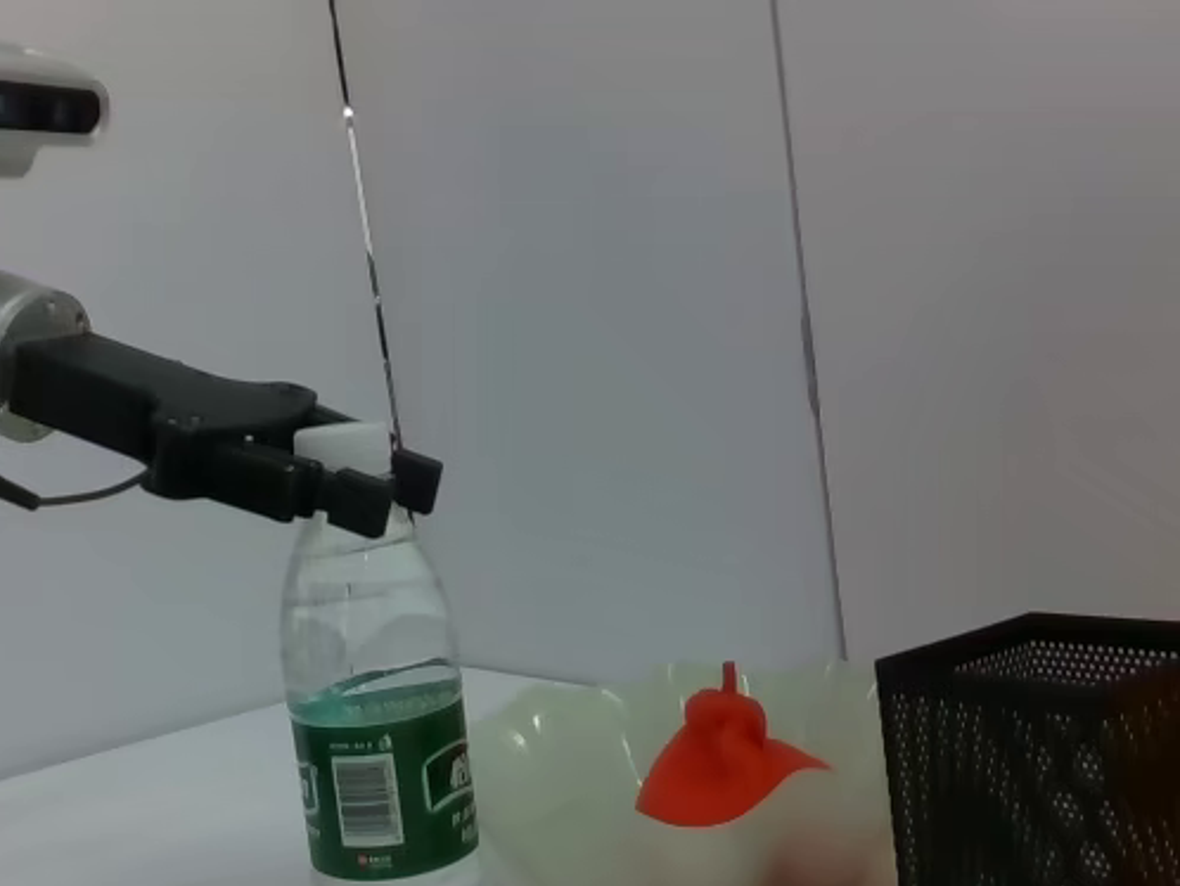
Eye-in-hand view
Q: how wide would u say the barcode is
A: 2.0 cm.
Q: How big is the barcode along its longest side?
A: 3.0 cm.
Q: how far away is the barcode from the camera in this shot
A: 46.5 cm.
